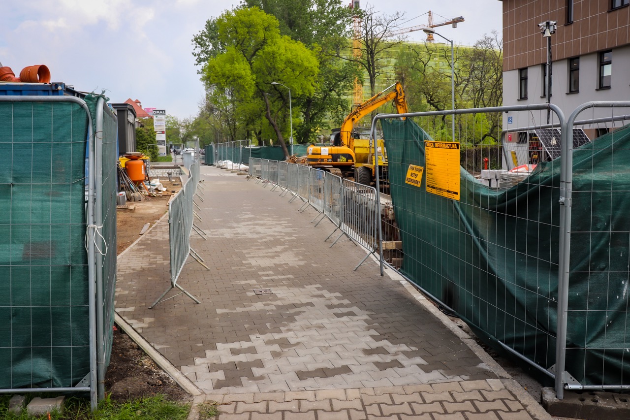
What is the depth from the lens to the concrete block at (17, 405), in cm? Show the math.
Edge pixels: (17, 394), (17, 415)
Real size parallel to the image plane: about 15.3 cm
Size in the image = 415 - 394 = 21 px
Focal length: about 580 px
Depth = focal length * real size / size in the image = 580 * 15.3 / 21 = 422.6 cm
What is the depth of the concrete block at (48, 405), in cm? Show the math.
Edge pixels: (26, 407), (63, 404)
Real size parallel to the image plane: about 27.7 cm
Size in the image = sqrt((63 - 26)^2 + (407 - 404)^2) = 37 px
Depth = focal length * real size / size in the image = 580 * 27.7 / 37 = 434.2 cm
